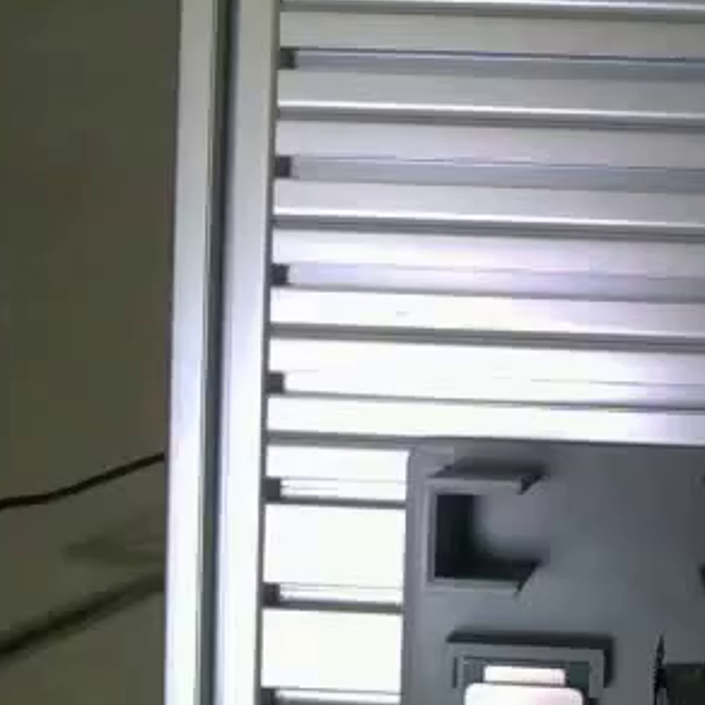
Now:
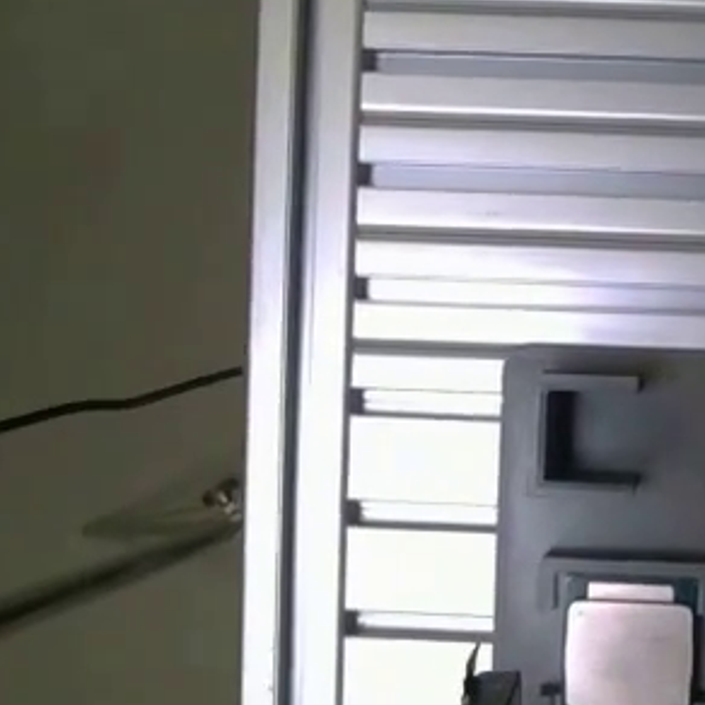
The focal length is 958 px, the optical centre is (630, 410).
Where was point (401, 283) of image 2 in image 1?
[315, 376]
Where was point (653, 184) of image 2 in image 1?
[551, 284]
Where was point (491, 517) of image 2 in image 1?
[399, 600]
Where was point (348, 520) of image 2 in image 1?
[266, 603]
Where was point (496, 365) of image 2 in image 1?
[402, 456]
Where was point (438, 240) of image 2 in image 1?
[348, 337]
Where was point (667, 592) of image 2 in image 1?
[559, 676]
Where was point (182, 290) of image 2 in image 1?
[157, 316]
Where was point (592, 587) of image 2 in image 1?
[489, 671]
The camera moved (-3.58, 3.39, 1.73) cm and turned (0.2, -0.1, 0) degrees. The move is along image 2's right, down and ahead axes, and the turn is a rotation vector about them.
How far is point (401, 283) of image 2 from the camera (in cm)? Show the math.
Same point in image 1: (315, 376)
Lens distortion: small
Corrected for the turn = (315, 376) rotated by (-0.2, 0.1, 0) degrees = (317, 379)
Shift in y = 379 − 283 = 96 px
Pixels from centre = 379 − 410 = -31 px
Depth = (focal length × move down − pixels from centre × move ahead) ÷ shift = (958 × 3.39 − (-31) × 1.73) ÷ 96 = (3247.62 − (-53.63)) ÷ 96 = 3301.25 ÷ 96 = 34.4 cm
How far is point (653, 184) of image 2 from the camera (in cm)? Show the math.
Same point in image 1: (551, 284)
Lens distortion: small
Corrected for the turn = (551, 284) rotated by (-0.2, 0.1, 0) degrees = (553, 287)
Shift in y = 287 − 184 = 103 px
Pixels from centre = 287 − 410 = -123 px
Depth = (focal length × move down − pixels from centre × move ahead) ÷ shift = (958 × 3.39 − (-123) × 1.73) ÷ 103 = (3247.62 − (-212.79)) ÷ 103 = 3460.41 ÷ 103 = 33.6 cm
